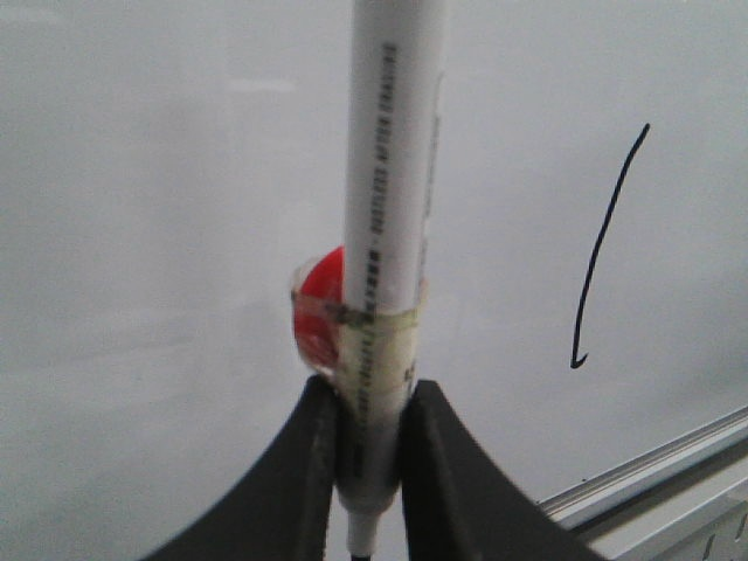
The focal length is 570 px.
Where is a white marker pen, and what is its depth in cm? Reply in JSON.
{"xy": [399, 34], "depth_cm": 7.9}
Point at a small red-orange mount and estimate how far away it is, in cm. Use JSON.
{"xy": [316, 332], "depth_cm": 10.6}
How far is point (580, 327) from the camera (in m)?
0.238
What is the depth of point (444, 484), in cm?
7.7
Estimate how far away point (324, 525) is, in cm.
7.5
